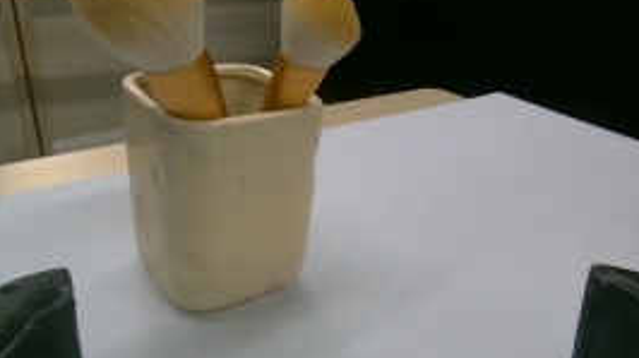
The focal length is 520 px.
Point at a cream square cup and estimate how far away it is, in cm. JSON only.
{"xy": [219, 171], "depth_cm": 23.2}
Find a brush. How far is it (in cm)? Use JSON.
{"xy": [138, 1], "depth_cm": 17.1}
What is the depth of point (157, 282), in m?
0.303
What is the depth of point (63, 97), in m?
1.424
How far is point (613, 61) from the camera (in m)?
1.026
